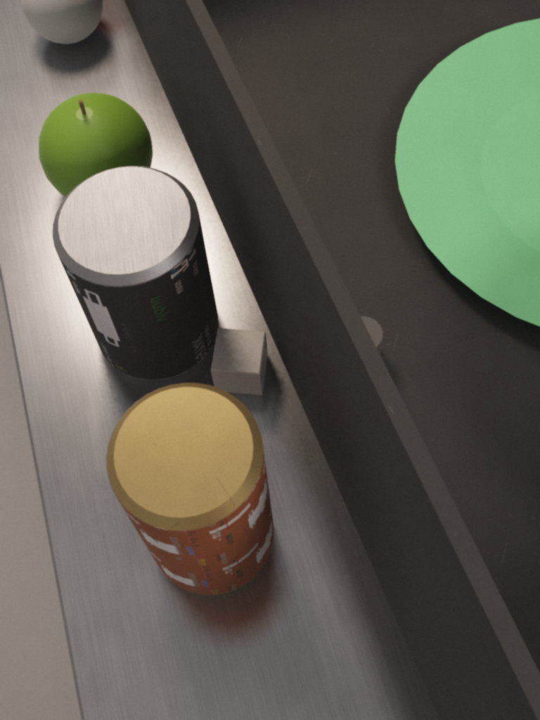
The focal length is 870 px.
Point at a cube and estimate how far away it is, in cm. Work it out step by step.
Pixel: (240, 361)
Opposite edges: (213, 359), (266, 363)
Apparent span = sqrt((266 - 213)**2 + (363 - 359)**2) = 53 px
Actual span ~ 3.0 cm
Distance from the camera = focal length * actual span / apparent span = 870 * 3.0 / 53 = 49.2 cm
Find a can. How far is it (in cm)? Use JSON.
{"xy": [139, 270], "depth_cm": 41.9}
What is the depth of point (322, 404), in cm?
43.7
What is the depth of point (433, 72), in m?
0.595
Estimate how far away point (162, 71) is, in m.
0.591
